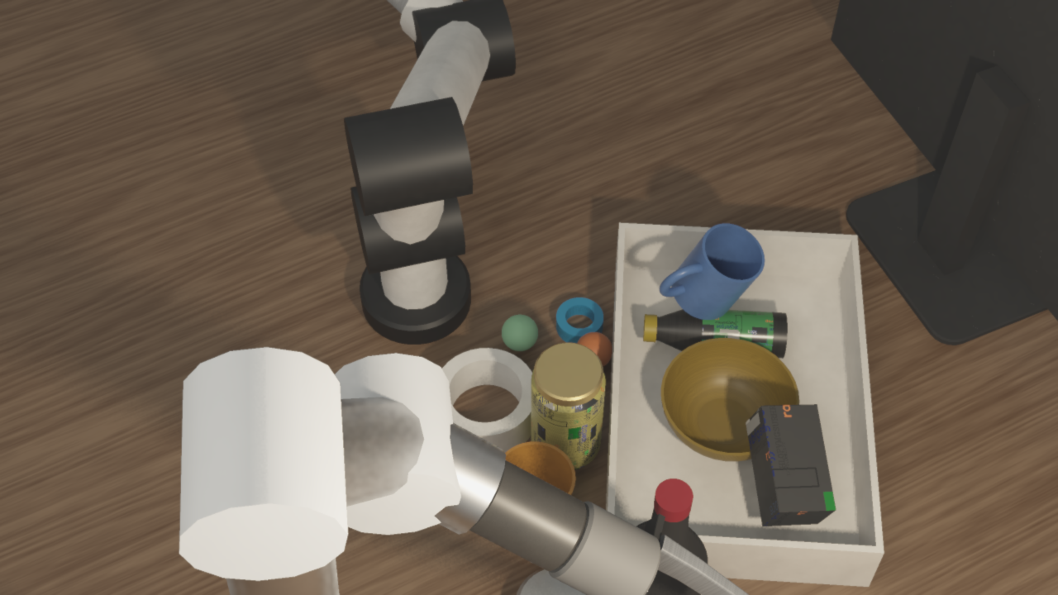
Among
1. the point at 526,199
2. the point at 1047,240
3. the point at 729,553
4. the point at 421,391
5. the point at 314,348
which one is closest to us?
the point at 421,391

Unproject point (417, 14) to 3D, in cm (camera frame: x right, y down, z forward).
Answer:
(-12.5, -31.8, 160.7)

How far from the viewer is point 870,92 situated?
1.789 meters

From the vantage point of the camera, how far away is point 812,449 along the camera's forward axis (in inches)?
54.17

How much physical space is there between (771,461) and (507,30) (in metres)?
0.574

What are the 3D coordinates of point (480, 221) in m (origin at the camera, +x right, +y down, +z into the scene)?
(-0.056, -0.089, 1.671)

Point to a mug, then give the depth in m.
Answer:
[708, 284], 1.465 m

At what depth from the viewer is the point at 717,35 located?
184.9cm

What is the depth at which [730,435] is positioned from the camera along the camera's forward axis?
1493mm

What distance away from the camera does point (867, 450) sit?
1.410m

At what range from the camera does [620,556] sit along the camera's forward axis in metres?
0.976

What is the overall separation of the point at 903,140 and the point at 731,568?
2.072 feet

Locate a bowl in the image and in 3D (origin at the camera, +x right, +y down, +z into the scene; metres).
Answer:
(722,394), at (0.206, 0.103, 1.522)

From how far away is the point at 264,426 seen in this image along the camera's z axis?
71.2 cm

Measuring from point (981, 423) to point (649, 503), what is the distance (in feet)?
1.208

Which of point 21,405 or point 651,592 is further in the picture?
point 21,405

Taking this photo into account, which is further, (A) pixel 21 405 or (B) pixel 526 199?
(B) pixel 526 199

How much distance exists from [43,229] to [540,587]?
741mm

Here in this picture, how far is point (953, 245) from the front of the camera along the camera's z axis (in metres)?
1.571
